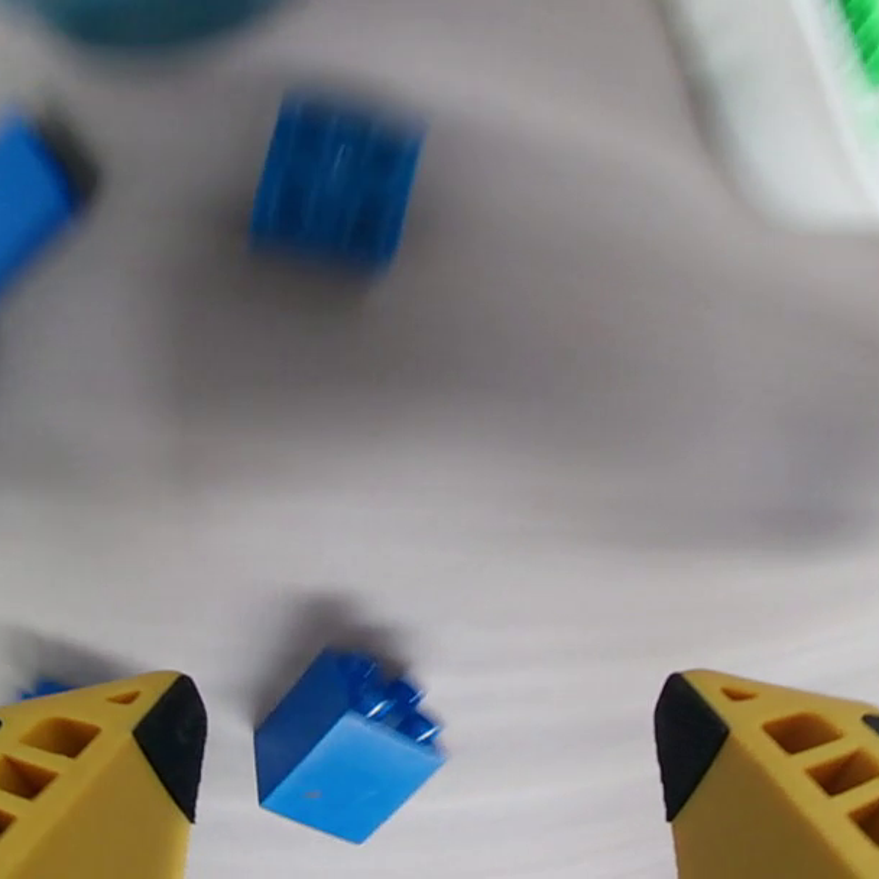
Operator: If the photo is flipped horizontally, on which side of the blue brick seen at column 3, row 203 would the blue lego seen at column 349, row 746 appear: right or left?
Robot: left
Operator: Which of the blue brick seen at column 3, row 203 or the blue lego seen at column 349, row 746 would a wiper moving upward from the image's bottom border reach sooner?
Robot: the blue lego
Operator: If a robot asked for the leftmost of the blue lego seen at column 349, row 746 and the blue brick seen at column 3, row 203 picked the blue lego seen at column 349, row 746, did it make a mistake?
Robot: yes
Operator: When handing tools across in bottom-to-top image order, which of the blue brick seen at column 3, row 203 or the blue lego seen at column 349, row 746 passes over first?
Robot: the blue lego
